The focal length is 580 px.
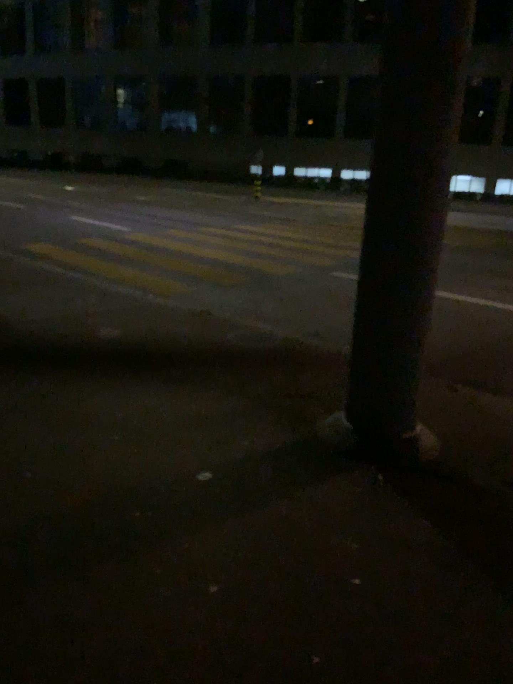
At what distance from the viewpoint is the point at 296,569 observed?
218 centimetres

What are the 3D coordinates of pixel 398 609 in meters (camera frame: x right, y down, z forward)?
(0.49, 0.95, 1.98)

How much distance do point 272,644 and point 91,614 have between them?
611mm

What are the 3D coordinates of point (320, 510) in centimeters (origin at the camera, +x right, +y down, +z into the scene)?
(29, 78, 256)

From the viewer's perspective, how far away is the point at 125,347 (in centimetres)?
472

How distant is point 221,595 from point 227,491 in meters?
0.69

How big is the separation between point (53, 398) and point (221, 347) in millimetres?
1537

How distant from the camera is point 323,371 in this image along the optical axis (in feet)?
14.3

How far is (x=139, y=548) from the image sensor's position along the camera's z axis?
2260mm

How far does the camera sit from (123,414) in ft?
11.5

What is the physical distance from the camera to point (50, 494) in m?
2.60

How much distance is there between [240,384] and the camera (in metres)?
4.02

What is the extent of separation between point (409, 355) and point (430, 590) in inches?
48.3

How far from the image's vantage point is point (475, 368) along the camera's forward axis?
4.80 metres

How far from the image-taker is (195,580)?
2.10 metres

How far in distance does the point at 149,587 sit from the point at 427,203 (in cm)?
204

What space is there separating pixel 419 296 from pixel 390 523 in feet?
3.63

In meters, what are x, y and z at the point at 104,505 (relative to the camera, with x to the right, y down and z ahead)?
(-0.67, 0.75, 2.54)
